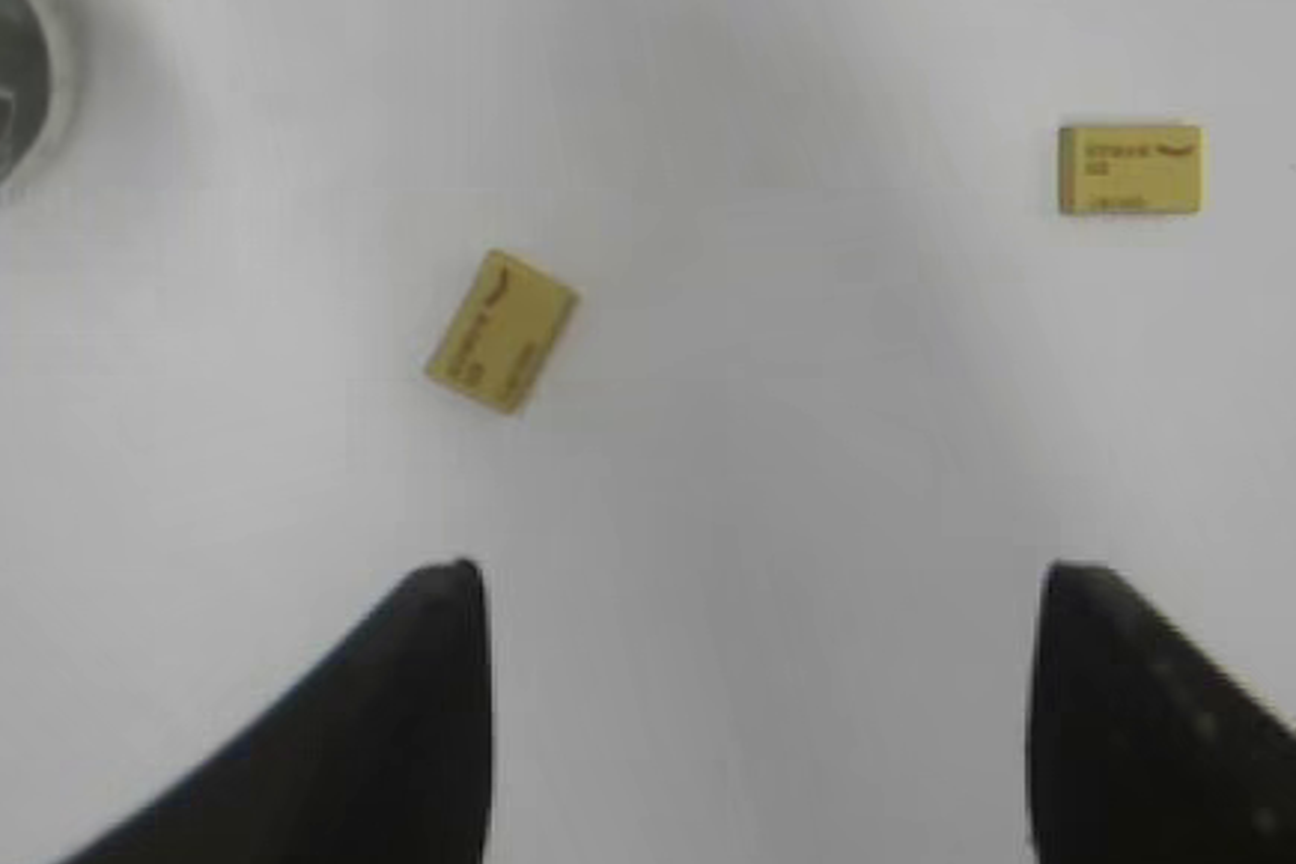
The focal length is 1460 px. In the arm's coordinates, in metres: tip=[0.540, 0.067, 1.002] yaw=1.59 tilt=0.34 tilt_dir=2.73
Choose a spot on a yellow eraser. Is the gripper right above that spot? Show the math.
Yellow eraser: pixel (499, 344)
Going straight down, the gripper lands at: (600, 375)
Error right in the picture ≈ -0.023 m
Error up in the picture ≈ 0.008 m
Picture right, in the arm's axes = (cos(yaw), sin(yaw)) = (cos(1.59), sin(1.59)) = (-0.019, 1.000)
Picture up, in the arm's axes = (-sin(yaw), cos(yaw)) = (-1.000, -0.019)
Move = error right * picture right + error up * picture up = -0.023 * (-0.019, 1.000) + 0.008 * (-1.000, -0.019) = (-0.008, -0.023) m
Goal = tip + move = (0.540, 0.067) + (-0.008, -0.023) = (0.532, 0.044) m
Distance to move = sqrt((-0.008)^2 + (-0.023)^2) = 0.024 m
Lined up (within 0.02 m)? 0.024 >= 0.02, so no
